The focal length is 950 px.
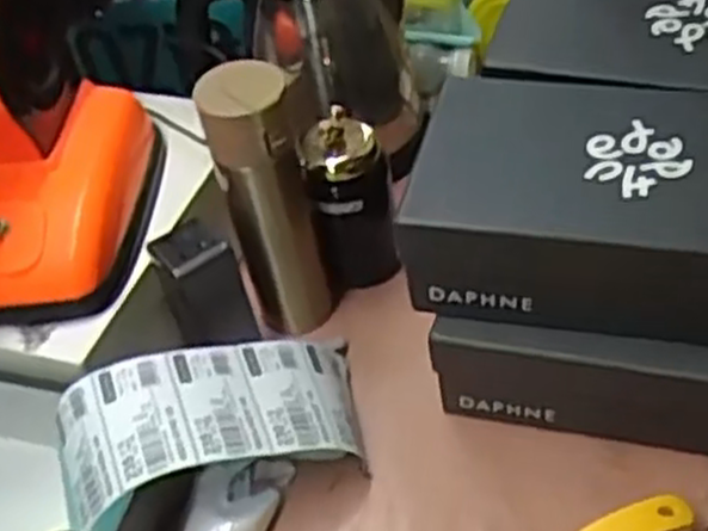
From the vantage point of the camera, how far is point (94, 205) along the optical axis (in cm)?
72.7

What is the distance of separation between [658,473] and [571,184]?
22.2cm

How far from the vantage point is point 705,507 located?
0.646m

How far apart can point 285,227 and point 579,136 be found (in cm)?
23.8

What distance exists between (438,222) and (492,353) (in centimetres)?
11.9

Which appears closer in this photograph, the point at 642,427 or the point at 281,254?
the point at 642,427

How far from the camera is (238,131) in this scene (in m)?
0.655

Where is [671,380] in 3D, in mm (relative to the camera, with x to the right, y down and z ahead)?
(215, 78, 631)

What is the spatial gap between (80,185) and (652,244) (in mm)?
415

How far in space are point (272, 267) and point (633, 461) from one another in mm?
315

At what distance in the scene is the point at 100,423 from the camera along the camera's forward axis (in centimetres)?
65.3

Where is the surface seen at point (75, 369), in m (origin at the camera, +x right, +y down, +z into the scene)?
(-0.192, 0.072, 0.684)

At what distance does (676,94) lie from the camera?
2.196ft

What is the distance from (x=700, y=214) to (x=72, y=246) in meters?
0.431

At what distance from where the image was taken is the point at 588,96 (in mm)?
678

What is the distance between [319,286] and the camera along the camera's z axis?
2.641 feet

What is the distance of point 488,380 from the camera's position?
69.3cm

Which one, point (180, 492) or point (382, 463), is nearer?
point (180, 492)

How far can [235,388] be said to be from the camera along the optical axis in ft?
2.246

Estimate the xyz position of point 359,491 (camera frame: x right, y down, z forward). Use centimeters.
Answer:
(0.5, 16.6, 70.7)

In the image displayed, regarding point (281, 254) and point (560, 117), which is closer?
point (560, 117)
